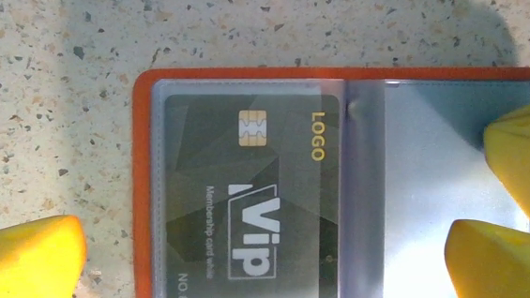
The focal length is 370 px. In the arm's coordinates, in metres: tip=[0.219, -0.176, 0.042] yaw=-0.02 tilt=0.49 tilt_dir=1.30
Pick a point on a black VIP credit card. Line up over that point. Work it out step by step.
Black VIP credit card: pixel (249, 171)
Where the gripper would land: (254, 211)
Offset right in the picture ≈ -0.001 m
Offset up in the picture ≈ 0.013 m
Picture right, in the arm's axes = (cos(yaw), sin(yaw)) = (cos(-0.02), sin(-0.02)) = (1.000, -0.020)
Picture up, in the arm's axes = (-sin(yaw), cos(yaw)) = (0.020, 1.000)
Move = offset right * picture right + offset up * picture up = -0.001 * (1.000, -0.020) + 0.013 * (0.020, 1.000) = (-0.001, 0.013) m
Target = tip + move = (0.219, -0.176) + (-0.001, 0.013) = (0.218, -0.163) m
Distance to move = sqrt((-0.001)^2 + 0.013^2) = 0.013 m
Lined up to begin with (within 0.02 m)? 0.013 < 0.02, so yes
